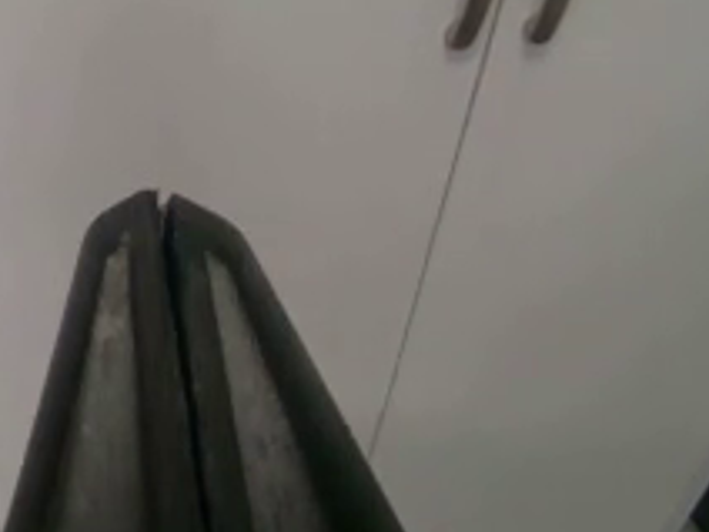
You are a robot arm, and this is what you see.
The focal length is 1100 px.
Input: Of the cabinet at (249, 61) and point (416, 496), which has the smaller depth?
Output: The cabinet at (249, 61).
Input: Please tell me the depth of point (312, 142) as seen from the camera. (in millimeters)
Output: 616 mm.
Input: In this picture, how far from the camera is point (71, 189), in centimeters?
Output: 57.9 cm.
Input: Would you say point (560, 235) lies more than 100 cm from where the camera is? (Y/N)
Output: N.
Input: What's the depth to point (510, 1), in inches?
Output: 23.4 in.
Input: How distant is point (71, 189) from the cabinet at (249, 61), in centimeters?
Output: 11.6 cm.
